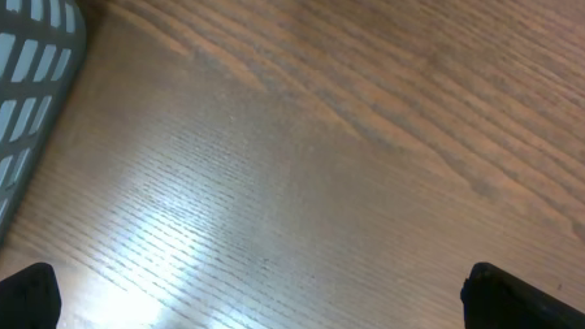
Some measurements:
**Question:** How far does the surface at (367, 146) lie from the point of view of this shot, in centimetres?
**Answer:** 30.9

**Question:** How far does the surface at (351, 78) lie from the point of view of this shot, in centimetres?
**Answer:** 30.1

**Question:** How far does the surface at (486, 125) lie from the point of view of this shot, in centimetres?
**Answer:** 31.1

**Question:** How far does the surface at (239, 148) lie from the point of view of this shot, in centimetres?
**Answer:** 30.5

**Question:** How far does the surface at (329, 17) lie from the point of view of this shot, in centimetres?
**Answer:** 29.3

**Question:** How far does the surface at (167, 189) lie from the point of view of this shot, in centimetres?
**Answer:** 30.7

